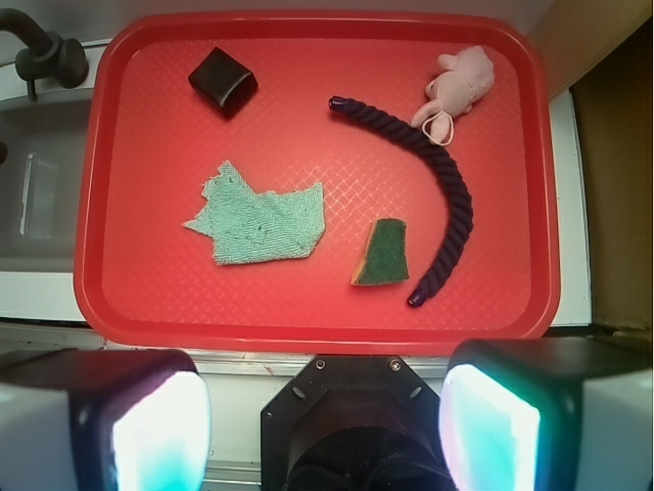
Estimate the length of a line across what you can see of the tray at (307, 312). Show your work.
Real size ≈ 41.5 cm
Edges: (83, 180), (553, 186)
Apparent size = sqrt((553 - 83)^2 + (186 - 180)^2) = 470 px
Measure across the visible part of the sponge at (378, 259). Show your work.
Real size ≈ 5.1 cm
Edges: (377, 220), (380, 285)
Apparent size = sqrt((380 - 377)^2 + (285 - 220)^2) = 65 px
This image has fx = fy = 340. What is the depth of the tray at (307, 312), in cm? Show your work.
Distance = focal length * real size / apparent size = 340 * 41.5 / 470 = 30.0 cm
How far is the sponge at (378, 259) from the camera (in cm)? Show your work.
Distance = focal length * real size / apparent size = 340 * 5.1 / 65 = 26.7 cm
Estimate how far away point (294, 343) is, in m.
0.27
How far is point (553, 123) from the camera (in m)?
0.30
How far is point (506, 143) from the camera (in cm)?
30.2
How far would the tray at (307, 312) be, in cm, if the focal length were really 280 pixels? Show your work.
Distance = focal length * real size / apparent size = 280 * 41.5 / 470 = 24.7 cm
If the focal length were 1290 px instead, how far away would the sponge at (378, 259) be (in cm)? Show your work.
Distance = focal length * real size / apparent size = 1290 * 5.1 / 65 = 101.2 cm
